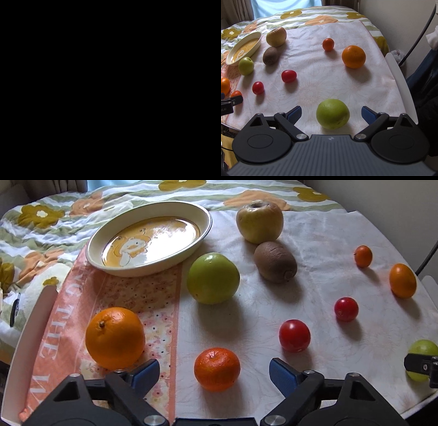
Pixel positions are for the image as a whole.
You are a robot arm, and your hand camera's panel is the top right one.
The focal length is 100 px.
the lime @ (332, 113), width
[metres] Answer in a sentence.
The true width of the lime @ (332, 113) is 0.053 m.

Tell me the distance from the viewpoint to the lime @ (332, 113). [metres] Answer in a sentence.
The lime @ (332, 113) appears at a camera distance of 0.144 m.

